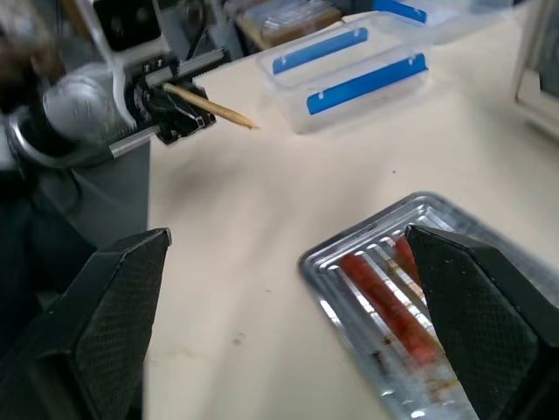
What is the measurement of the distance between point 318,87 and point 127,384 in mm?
375

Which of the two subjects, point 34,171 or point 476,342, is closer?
point 476,342

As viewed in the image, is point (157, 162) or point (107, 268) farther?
point (157, 162)

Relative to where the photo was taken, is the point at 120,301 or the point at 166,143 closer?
the point at 120,301

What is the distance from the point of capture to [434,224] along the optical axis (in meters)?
0.285

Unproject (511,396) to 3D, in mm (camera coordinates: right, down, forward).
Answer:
(42, 33, 60)

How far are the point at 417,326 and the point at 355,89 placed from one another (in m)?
0.275

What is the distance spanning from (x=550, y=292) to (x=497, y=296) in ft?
0.698

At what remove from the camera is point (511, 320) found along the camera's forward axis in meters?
0.060

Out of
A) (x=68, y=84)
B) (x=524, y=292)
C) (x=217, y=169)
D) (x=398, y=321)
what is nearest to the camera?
(x=524, y=292)

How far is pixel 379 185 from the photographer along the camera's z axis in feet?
1.111

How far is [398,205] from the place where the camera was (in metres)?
0.300

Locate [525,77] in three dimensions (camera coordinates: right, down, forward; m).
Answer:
(0.234, -0.123, 0.317)

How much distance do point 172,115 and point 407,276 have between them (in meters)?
0.211

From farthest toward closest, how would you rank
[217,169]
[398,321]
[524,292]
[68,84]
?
[217,169]
[68,84]
[398,321]
[524,292]

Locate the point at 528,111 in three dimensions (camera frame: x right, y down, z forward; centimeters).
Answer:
(24.3, -9.4, 32.5)

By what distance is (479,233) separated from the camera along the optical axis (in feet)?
0.879

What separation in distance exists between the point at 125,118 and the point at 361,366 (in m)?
0.247

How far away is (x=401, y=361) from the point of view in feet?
0.703

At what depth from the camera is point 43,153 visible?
1.146 ft

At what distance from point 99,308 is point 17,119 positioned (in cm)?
37.0

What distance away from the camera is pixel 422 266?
9.5cm

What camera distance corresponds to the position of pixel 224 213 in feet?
1.163
